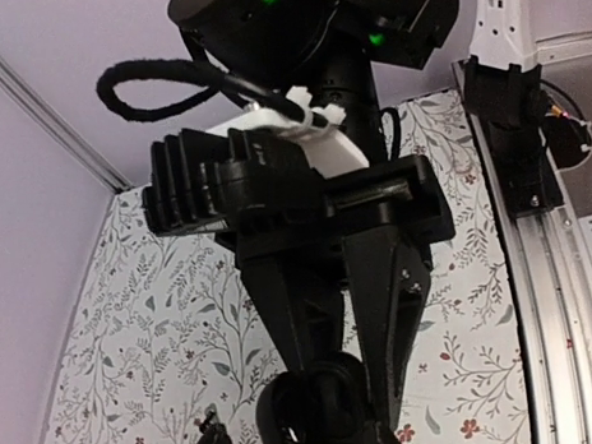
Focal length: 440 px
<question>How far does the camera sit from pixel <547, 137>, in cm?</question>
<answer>Around 48.5 cm</answer>
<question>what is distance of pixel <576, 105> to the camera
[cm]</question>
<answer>Around 48.2 cm</answer>
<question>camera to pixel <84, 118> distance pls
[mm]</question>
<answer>Around 778 mm</answer>
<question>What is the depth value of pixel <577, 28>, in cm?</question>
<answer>Around 55.0 cm</answer>
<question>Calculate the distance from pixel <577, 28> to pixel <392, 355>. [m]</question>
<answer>Around 0.674 m</answer>
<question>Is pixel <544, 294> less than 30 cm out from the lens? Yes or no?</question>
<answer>No</answer>
